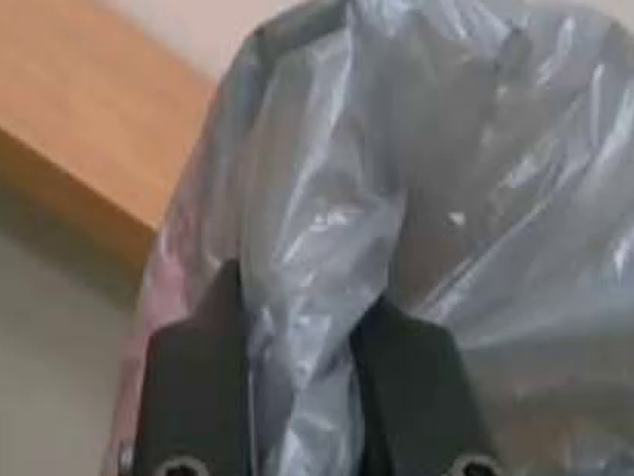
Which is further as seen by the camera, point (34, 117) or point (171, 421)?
point (34, 117)

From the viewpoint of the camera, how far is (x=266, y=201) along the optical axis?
126 millimetres

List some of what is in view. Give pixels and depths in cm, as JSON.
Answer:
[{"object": "bag", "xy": [557, 208], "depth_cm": 14.2}]

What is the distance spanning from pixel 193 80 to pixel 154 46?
0.037 meters

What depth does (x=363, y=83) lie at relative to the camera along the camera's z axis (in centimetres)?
12.9

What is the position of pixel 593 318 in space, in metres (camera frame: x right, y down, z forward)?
(0.050, 0.011, 0.143)

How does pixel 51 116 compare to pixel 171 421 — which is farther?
pixel 51 116

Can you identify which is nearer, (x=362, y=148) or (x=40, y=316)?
(x=362, y=148)

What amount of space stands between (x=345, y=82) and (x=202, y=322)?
38 millimetres

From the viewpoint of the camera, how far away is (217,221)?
141mm

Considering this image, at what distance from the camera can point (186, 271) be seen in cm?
14.6

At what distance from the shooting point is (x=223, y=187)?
142mm

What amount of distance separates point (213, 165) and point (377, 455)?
6.0 centimetres

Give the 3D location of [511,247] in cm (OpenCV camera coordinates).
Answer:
(3.5, 0.1, 14.1)

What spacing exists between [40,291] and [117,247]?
3.9cm

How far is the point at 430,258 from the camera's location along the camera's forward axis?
14.0 centimetres

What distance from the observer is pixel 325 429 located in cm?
11.0

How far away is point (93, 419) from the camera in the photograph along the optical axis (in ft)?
0.911
